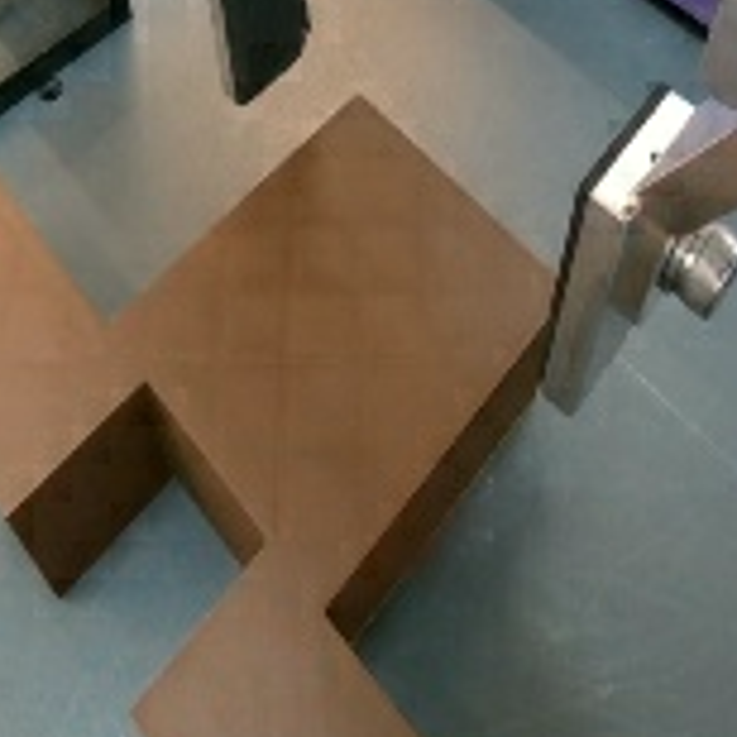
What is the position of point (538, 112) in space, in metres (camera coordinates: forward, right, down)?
(0.213, 0.049, -0.055)

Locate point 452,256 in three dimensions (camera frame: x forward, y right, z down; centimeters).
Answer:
(15.3, 1.7, -1.7)

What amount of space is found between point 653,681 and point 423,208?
8.6cm

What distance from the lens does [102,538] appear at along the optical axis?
0.504 feet

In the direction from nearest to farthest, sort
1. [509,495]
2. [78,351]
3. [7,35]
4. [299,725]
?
[299,725]
[78,351]
[509,495]
[7,35]

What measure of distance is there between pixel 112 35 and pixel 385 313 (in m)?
0.13

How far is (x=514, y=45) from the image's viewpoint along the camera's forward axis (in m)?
0.22

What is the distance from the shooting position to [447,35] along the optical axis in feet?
0.74

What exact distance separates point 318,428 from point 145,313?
39 millimetres

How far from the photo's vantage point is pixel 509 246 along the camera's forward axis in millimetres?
154

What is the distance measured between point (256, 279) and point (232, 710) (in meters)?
0.06

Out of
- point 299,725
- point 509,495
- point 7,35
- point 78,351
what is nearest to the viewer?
point 299,725

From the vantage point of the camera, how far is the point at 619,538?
0.16 meters

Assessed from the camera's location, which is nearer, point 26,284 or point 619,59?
point 26,284

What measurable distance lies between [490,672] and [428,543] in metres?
0.02

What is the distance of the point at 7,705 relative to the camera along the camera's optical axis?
14.3 centimetres

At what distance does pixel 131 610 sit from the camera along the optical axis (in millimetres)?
152

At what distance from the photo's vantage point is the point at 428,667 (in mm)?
149

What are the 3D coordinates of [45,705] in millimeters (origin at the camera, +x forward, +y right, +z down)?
(143, -62, 49)

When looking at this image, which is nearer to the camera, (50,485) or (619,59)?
(50,485)

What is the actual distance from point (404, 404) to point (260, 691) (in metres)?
0.05

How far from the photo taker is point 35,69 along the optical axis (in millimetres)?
207
